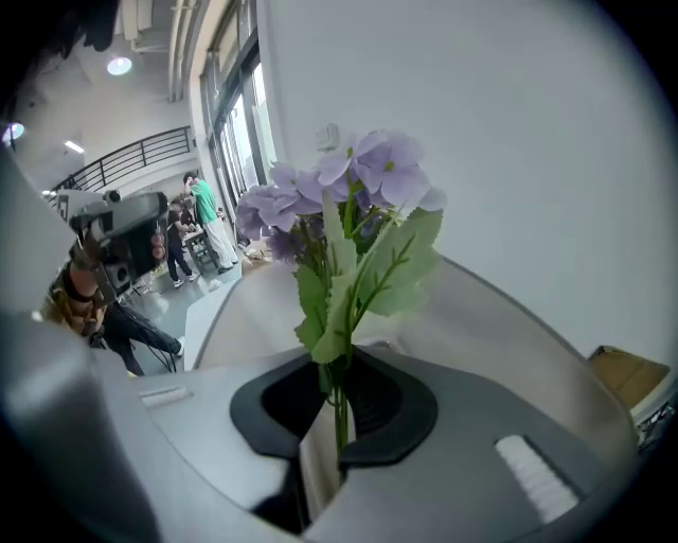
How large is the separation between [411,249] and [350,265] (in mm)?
42

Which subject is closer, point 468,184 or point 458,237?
point 468,184

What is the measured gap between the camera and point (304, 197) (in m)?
0.10

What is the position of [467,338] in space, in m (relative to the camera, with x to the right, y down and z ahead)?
(0.284, 0.165, 0.282)

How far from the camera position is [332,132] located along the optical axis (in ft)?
1.52

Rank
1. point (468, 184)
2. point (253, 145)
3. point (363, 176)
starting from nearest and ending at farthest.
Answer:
point (363, 176) < point (468, 184) < point (253, 145)

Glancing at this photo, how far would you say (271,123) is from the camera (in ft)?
2.01

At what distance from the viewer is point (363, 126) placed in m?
0.40

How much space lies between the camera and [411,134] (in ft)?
1.09

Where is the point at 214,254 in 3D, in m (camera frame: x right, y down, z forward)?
(-2.452, -0.213, 2.662)

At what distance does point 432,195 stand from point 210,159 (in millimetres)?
4783

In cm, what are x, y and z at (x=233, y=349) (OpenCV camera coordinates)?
(-30.1, 24.0, 37.4)

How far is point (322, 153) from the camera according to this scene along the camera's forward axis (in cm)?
55.4

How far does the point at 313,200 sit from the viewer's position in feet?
0.31

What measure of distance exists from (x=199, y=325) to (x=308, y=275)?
2.152 feet

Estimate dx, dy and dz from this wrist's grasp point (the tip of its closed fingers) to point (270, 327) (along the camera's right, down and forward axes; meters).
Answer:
(-0.198, 0.131, 0.328)

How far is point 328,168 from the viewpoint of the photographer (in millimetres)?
90

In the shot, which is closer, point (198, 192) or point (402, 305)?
point (402, 305)

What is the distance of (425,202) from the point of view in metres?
0.09

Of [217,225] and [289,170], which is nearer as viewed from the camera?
[289,170]

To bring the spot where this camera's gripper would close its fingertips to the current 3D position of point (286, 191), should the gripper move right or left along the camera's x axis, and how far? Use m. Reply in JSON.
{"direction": "left", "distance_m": 0.028}

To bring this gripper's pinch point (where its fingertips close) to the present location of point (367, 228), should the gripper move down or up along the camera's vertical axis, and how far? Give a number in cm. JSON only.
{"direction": "up", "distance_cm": 7.6}

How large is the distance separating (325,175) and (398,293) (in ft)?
0.28

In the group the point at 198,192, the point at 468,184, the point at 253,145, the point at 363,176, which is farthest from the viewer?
the point at 198,192

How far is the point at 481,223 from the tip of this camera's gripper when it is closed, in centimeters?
45.0

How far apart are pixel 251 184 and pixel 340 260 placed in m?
2.35

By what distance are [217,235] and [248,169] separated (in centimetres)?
145.2
